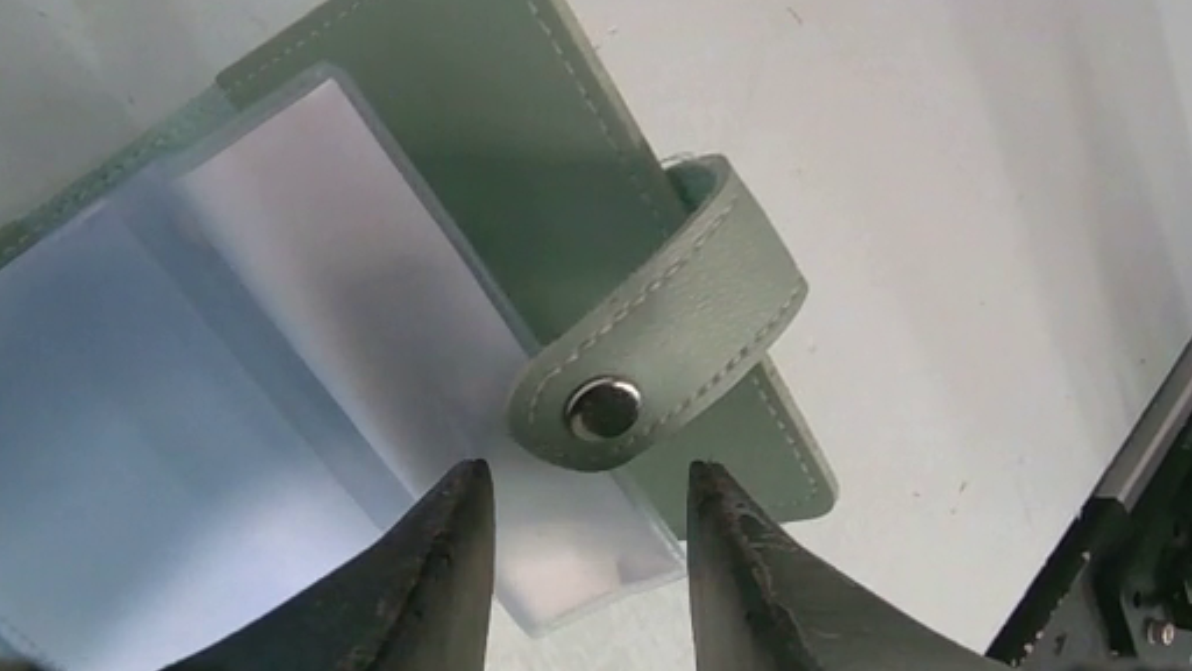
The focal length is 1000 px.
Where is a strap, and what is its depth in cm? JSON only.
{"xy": [664, 345], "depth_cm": 13.2}
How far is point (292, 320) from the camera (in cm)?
14.2
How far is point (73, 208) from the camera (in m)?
0.152
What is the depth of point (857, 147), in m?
0.279
